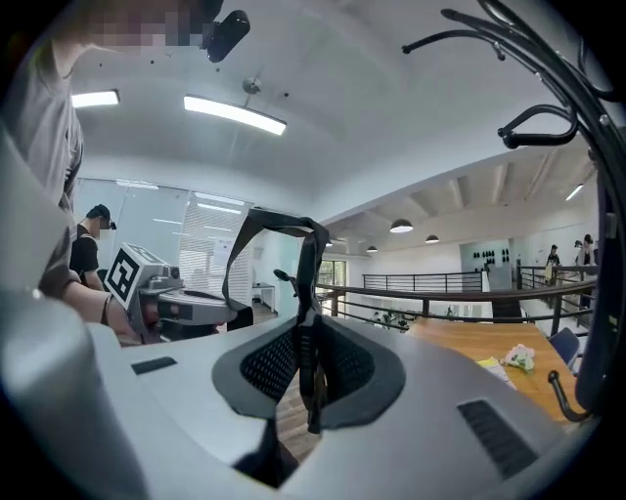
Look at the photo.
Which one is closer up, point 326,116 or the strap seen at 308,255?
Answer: The strap seen at 308,255.
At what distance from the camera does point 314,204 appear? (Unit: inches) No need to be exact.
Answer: 118 inches.
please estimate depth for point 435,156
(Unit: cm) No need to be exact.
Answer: 114 centimetres.
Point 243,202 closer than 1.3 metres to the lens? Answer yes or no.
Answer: No.
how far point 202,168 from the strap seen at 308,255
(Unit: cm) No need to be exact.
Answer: 306 centimetres.
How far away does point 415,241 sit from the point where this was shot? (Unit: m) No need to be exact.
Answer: 4.85 metres.
